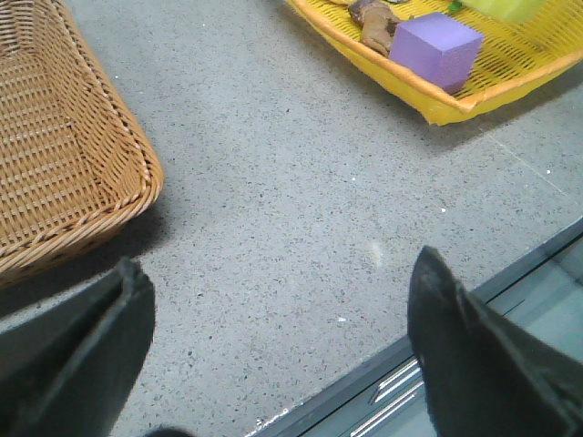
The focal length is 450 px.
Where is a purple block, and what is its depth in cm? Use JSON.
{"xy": [435, 45], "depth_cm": 40.4}
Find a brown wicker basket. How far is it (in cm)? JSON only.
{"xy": [82, 170], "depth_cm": 37.1}
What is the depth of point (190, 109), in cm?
45.2
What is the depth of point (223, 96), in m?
0.47
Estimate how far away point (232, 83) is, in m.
0.48
